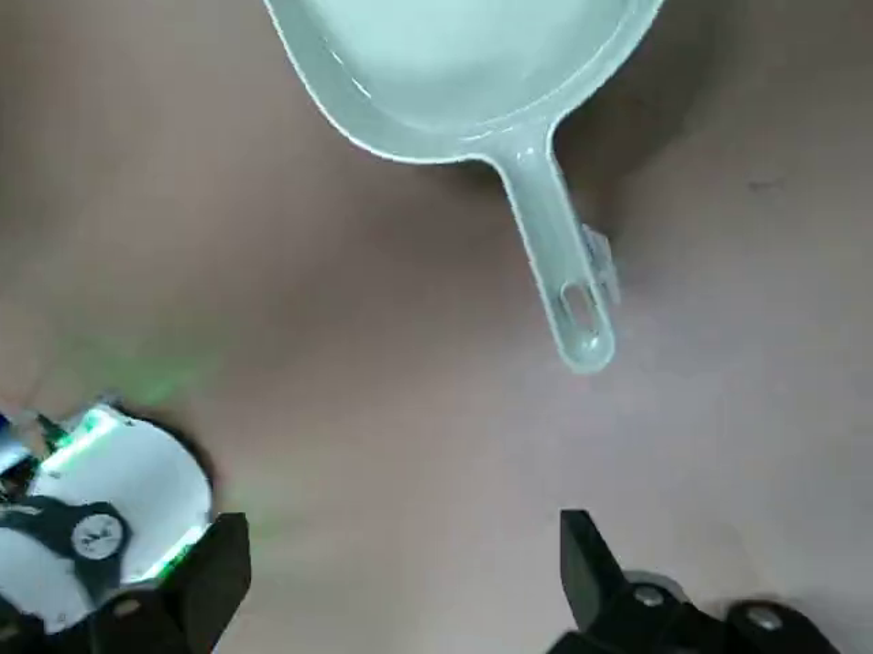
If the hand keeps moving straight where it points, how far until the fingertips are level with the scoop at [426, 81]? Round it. Roughly 20 cm.
